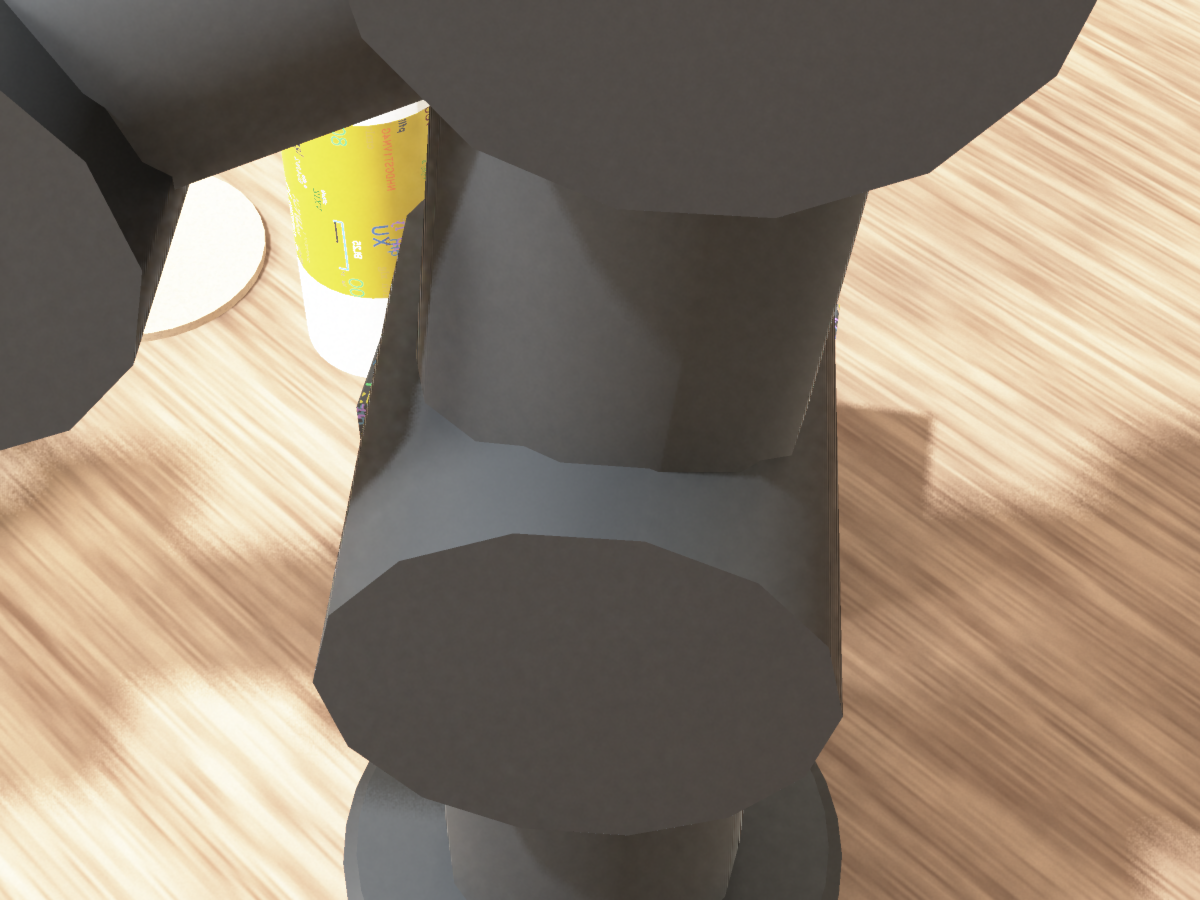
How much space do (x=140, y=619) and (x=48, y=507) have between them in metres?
0.060

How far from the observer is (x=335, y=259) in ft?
2.130

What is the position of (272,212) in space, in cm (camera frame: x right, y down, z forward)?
(-12.7, -9.2, 74.7)

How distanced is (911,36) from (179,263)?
0.506 meters

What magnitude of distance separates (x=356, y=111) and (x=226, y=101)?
0.85 inches

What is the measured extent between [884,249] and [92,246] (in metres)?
0.466

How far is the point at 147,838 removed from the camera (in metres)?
0.567

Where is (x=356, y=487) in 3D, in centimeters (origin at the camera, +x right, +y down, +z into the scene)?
(-4.8, 0.7, 38.5)

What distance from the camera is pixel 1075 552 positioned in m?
0.640

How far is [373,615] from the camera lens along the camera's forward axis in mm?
364

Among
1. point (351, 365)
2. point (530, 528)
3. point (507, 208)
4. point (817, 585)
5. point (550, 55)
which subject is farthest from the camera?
point (351, 365)

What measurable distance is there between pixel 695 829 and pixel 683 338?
0.178 meters

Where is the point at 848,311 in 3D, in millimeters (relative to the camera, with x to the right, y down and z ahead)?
(92, -51, 714)

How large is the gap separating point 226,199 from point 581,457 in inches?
16.91

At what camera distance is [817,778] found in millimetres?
543

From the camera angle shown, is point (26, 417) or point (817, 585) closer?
point (26, 417)

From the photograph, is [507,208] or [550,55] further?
[507,208]

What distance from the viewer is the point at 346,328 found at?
673mm

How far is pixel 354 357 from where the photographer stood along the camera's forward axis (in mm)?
684

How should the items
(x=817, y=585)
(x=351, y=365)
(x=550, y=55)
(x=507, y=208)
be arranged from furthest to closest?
(x=351, y=365), (x=817, y=585), (x=507, y=208), (x=550, y=55)

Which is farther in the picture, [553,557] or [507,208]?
[553,557]

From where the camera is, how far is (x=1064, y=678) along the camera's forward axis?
60.6 centimetres

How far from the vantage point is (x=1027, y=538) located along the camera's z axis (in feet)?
2.111
